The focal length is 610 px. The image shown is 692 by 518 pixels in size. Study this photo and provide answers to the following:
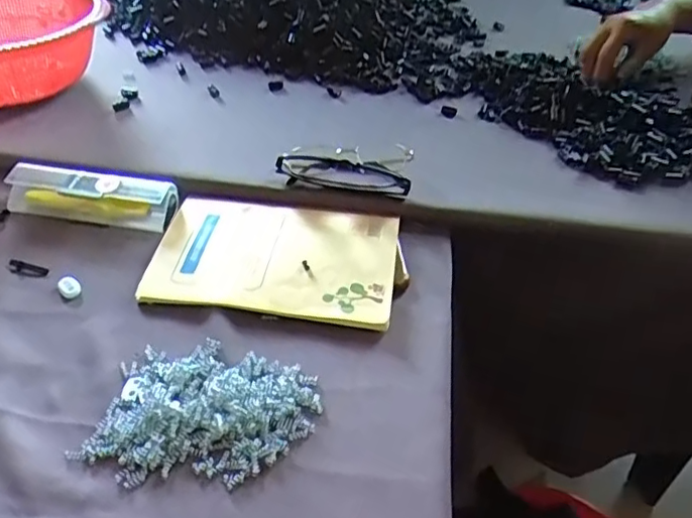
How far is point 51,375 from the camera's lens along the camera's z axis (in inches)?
17.72

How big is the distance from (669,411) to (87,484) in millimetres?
597

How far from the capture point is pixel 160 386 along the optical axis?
431 mm

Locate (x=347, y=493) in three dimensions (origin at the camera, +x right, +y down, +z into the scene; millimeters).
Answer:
(1, 148, 386)

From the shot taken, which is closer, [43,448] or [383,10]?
[43,448]

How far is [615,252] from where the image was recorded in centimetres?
56.0

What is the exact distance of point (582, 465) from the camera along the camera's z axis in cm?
92.2

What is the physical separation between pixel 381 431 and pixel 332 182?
0.271m

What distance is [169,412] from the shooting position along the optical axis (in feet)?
1.351

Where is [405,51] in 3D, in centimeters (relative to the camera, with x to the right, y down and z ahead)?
(8.4, -29.4, 86.7)

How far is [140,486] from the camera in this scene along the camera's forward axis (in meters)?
0.385

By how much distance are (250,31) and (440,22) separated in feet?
1.028

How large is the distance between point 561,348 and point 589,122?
0.861ft

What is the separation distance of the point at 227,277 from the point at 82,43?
403 millimetres

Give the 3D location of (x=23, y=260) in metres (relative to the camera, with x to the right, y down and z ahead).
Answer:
(-0.284, 0.001, 0.539)

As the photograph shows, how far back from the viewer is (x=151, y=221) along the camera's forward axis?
0.579 meters

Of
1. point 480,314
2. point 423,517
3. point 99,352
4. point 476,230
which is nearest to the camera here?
point 423,517

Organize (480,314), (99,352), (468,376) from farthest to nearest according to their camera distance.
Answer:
(468,376)
(480,314)
(99,352)

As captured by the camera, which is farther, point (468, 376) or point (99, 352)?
point (468, 376)

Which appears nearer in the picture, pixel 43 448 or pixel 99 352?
pixel 43 448

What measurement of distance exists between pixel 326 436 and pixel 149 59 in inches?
23.89

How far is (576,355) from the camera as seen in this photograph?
651 mm

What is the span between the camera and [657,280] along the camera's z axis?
1.852 ft
